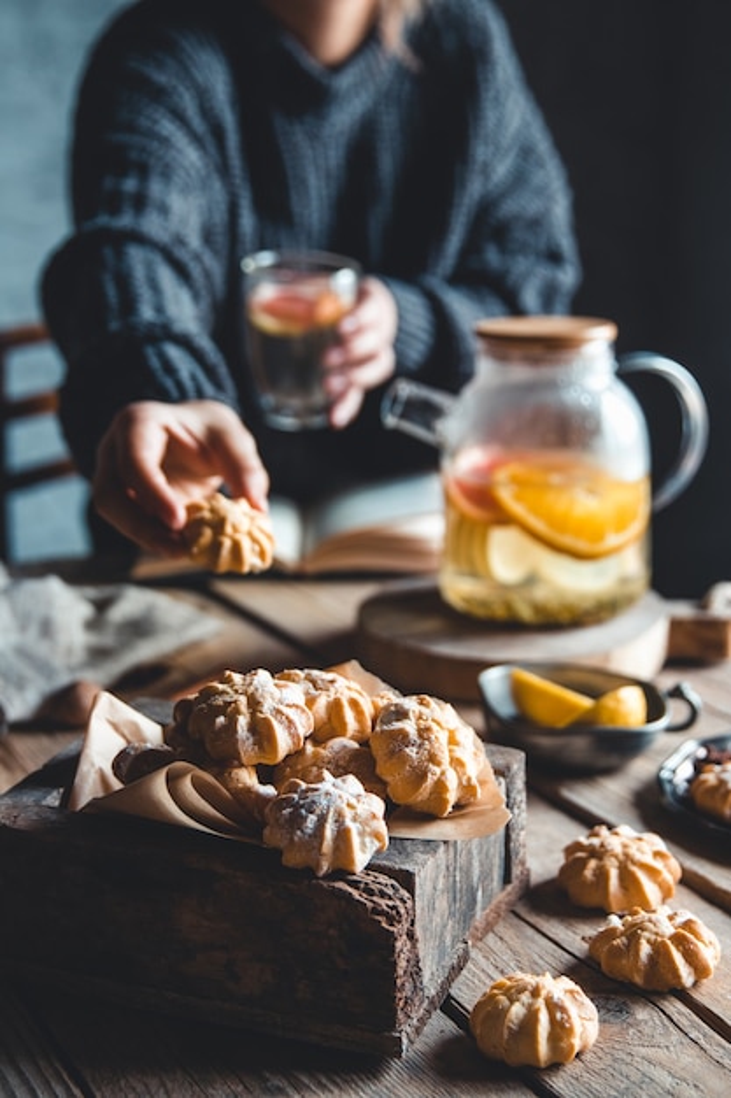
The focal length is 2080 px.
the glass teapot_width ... 0.19 m.
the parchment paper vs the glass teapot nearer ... The parchment paper.
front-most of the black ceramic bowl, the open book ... The black ceramic bowl.
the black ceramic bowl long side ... 0.11 m.
